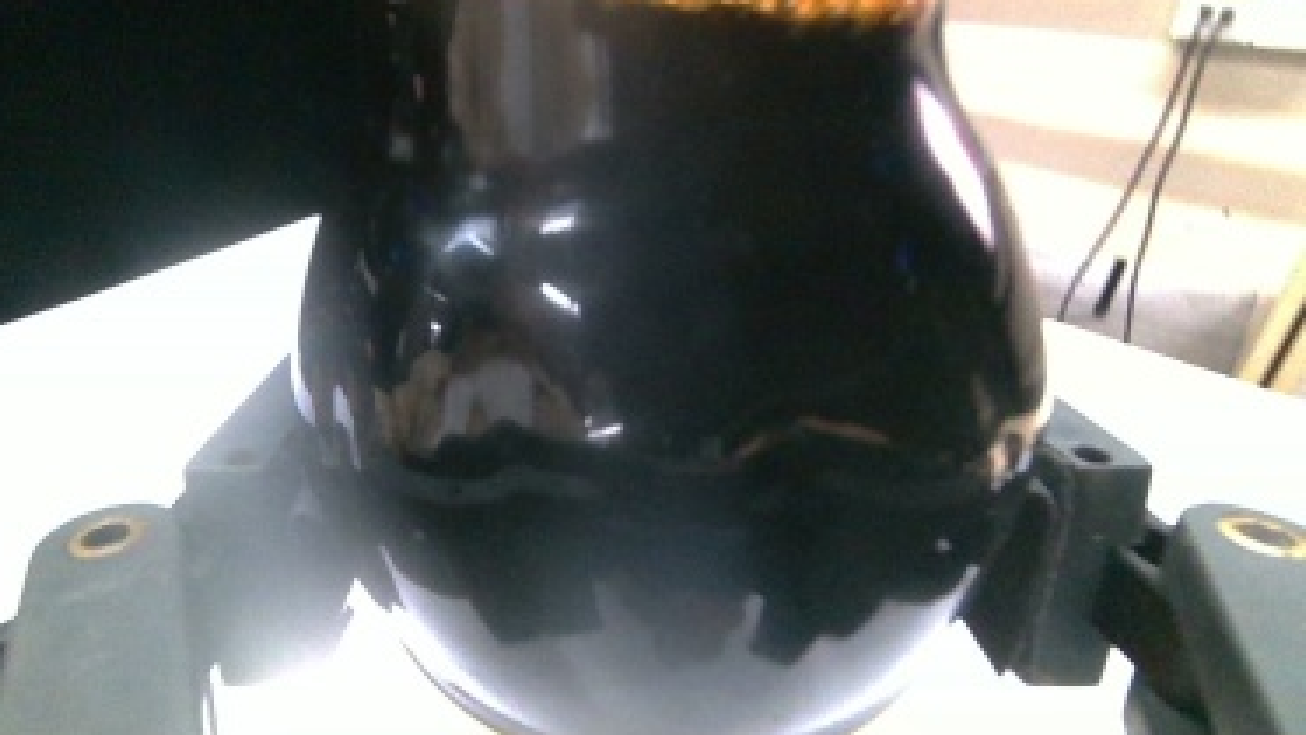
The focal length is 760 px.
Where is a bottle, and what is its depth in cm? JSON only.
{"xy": [670, 365], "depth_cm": 5.6}
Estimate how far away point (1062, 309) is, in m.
1.279
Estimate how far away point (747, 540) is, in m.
0.060
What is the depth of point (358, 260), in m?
0.063
